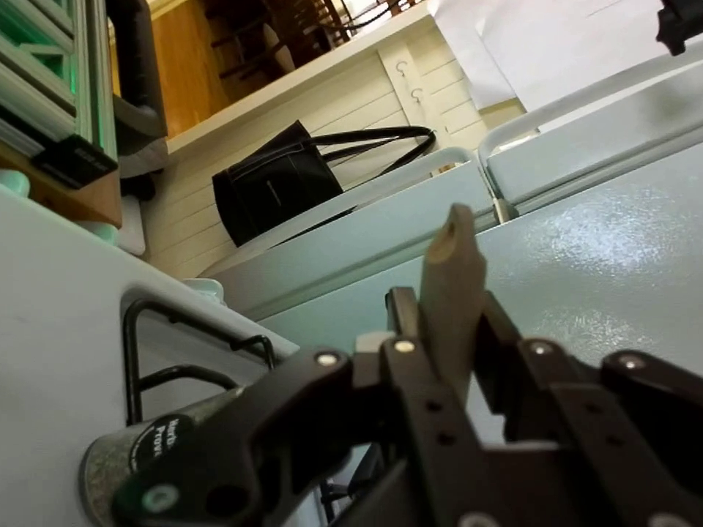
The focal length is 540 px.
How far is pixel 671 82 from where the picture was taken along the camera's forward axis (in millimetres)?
565

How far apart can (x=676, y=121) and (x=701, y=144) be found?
3.4cm

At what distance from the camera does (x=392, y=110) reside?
5.220 feet

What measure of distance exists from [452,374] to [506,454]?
5.6 cm

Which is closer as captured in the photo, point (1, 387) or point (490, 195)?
point (1, 387)

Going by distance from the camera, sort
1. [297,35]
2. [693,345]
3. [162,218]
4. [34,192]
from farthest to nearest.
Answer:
[297,35]
[162,218]
[693,345]
[34,192]

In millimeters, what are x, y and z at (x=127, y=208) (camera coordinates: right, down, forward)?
(-715, -176, 1696)

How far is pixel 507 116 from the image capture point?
1.434 meters

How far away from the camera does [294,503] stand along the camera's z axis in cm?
10.8

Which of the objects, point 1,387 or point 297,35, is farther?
point 297,35

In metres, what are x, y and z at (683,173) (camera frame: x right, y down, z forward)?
(0.327, -0.089, 0.538)

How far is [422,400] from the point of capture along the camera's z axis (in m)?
0.099

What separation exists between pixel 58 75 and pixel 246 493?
0.353 metres

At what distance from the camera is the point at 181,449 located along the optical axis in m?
0.091

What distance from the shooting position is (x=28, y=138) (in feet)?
1.052

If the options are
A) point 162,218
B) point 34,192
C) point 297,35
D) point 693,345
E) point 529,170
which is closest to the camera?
point 34,192

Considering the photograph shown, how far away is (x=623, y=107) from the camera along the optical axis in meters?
0.575

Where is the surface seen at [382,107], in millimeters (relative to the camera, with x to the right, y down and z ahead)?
(92, -464, 1606)

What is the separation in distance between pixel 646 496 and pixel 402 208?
556 mm

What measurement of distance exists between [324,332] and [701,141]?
1.435ft

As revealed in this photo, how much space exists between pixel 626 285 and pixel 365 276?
266mm

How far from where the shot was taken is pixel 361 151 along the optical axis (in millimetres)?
1550

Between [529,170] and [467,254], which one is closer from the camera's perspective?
[467,254]
